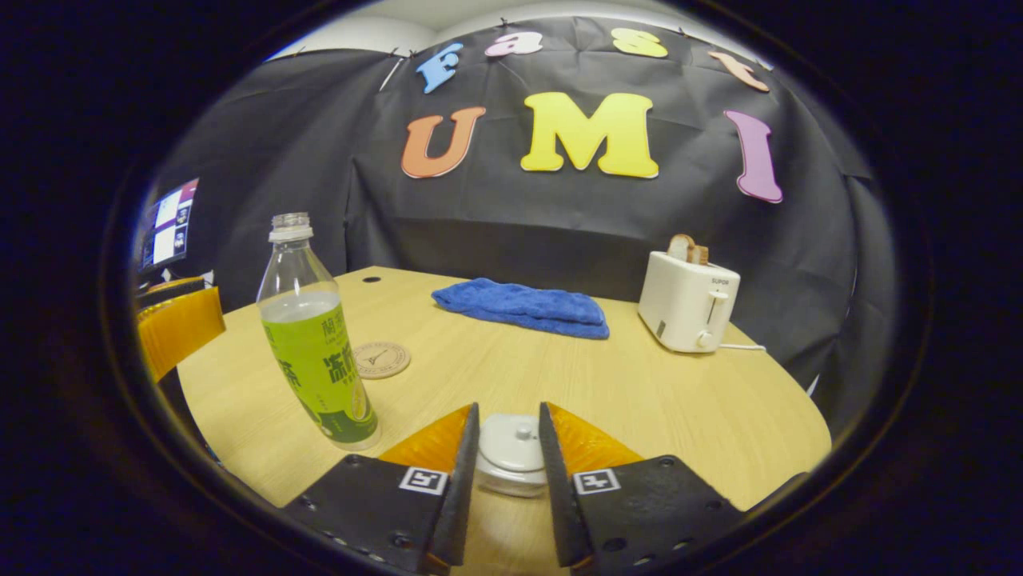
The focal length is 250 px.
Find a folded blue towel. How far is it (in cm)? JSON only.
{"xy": [523, 306], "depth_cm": 49.0}
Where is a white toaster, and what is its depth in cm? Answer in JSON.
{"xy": [689, 300], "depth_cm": 33.5}
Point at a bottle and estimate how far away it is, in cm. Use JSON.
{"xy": [316, 344], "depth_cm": 11.7}
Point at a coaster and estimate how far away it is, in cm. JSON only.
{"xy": [381, 359], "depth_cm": 29.5}
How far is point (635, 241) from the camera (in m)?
0.553
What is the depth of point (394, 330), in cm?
39.2
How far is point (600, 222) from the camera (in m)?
0.574
